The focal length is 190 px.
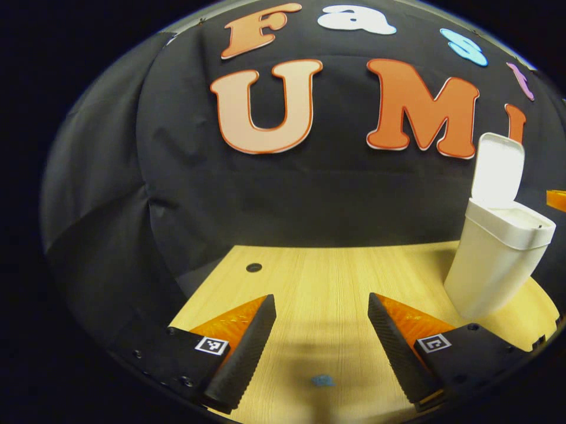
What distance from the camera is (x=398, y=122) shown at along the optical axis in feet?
1.17

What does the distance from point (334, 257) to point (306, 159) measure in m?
0.33

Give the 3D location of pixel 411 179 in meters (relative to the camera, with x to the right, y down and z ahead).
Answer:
(0.348, -0.107, 0.426)

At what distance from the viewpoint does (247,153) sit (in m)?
0.49

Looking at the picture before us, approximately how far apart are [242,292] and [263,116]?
1.668 feet

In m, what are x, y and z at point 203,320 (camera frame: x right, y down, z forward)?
(-0.195, 0.269, 0.335)

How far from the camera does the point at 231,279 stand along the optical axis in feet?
1.58

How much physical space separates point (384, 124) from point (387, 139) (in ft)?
0.15

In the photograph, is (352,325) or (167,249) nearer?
(352,325)

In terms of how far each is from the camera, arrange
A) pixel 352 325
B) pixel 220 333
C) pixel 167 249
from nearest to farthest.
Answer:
pixel 220 333 < pixel 352 325 < pixel 167 249

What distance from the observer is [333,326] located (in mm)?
294

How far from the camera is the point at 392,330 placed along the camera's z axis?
7.6 cm

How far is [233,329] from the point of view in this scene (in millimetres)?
95

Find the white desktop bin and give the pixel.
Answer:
[497, 265]

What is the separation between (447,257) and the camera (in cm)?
41.3

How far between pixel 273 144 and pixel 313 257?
0.38 meters

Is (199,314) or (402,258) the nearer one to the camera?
(199,314)

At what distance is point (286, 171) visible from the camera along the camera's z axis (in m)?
0.50

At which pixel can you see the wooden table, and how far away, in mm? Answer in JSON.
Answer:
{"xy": [321, 277], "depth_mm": 451}
